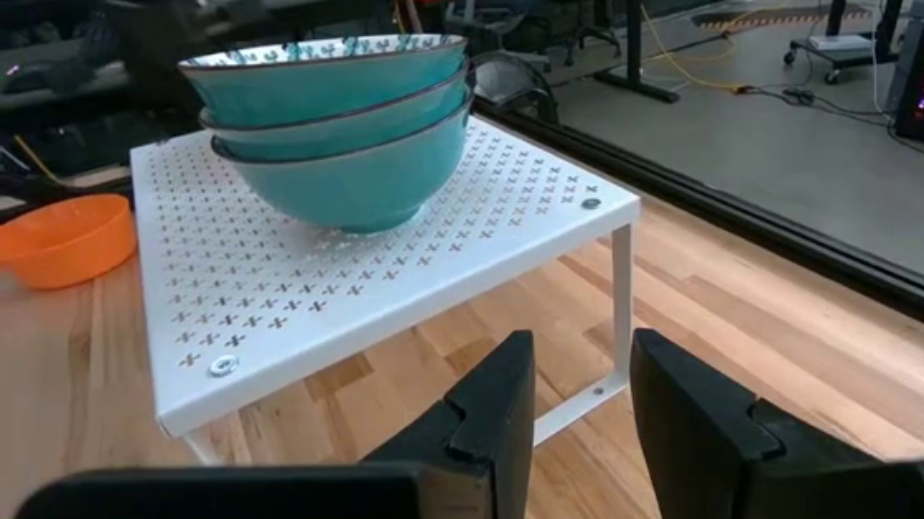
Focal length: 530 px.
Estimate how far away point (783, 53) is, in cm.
367.6
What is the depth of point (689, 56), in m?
3.818
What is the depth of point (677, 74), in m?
3.547
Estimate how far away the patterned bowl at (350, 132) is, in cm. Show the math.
True size ~ 10.0 cm
Edge pixels: (221, 140), (463, 97)
Size in the image = sqrt((463 - 221)**2 + (140 - 97)**2) = 246 px
Depth = focal length * true size / size in the image = 530 * 10.0 / 246 = 21.5 cm
